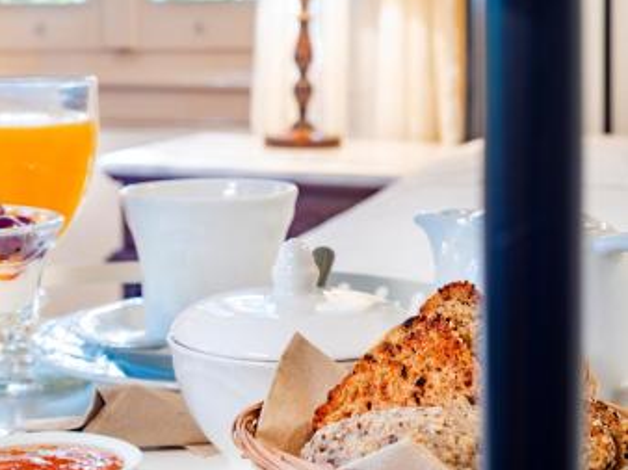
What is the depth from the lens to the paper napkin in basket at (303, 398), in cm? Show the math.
Opposite edges: (321, 350), (268, 442)
True span parallel to the image plane ≈ 4.1 cm
Span in pixels = sqrt((321 - 268)^2 + (442 - 350)^2) = 106 px
Focal length ≈ 2250 px
Depth = focal length * true span / span in pixels = 2250 * 4.1 / 106 = 87.0 cm
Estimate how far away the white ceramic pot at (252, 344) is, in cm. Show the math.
Opposite edges: (209, 441), (388, 300)
True span parallel to the image plane ≈ 9.7 cm
Span in pixels = sqrt((388 - 209)^2 + (441 - 300)^2) = 228 px
Depth = focal length * true span / span in pixels = 2250 * 9.7 / 228 = 95.7 cm
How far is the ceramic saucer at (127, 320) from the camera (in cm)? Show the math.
Opposite edges: (78, 330), (166, 330)
True span parallel to the image plane ≈ 4.5 cm
Span in pixels = 166 - 78 = 88 px
Depth = focal length * true span / span in pixels = 2250 * 4.5 / 88 = 115.1 cm
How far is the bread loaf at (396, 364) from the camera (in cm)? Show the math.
Opposite edges: (315, 413), (477, 382)
True span parallel to the image plane ≈ 6.2 cm
Span in pixels = sqrt((477 - 315)^2 + (413 - 382)^2) = 165 px
Depth = focal length * true span / span in pixels = 2250 * 6.2 / 165 = 84.5 cm
